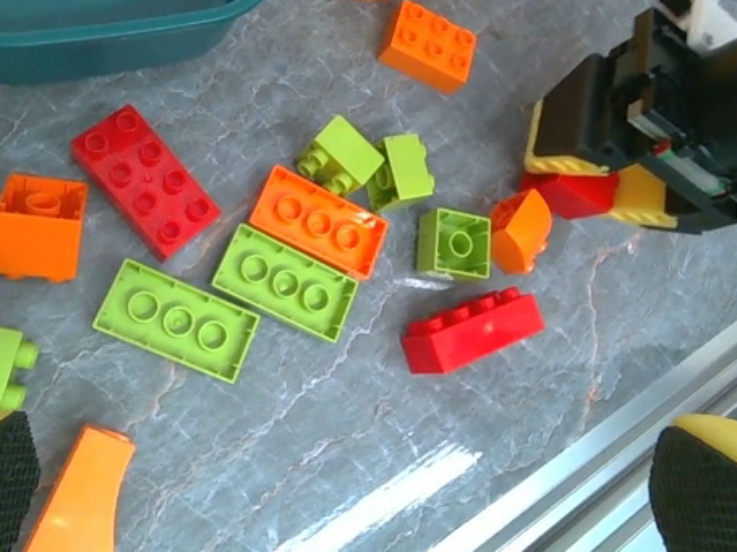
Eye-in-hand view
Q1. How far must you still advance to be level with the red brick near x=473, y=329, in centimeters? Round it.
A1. 18 cm

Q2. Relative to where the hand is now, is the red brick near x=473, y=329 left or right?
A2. Right

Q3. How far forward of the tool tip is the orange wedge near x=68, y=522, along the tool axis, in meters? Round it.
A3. 0.08 m

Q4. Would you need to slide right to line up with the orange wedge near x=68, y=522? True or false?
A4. False

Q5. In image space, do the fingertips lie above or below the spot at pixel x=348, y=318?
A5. Below

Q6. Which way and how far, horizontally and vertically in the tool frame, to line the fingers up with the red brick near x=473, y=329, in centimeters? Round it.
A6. Right: 6 cm; down: 11 cm

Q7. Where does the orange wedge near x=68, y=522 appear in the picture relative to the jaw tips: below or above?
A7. Below

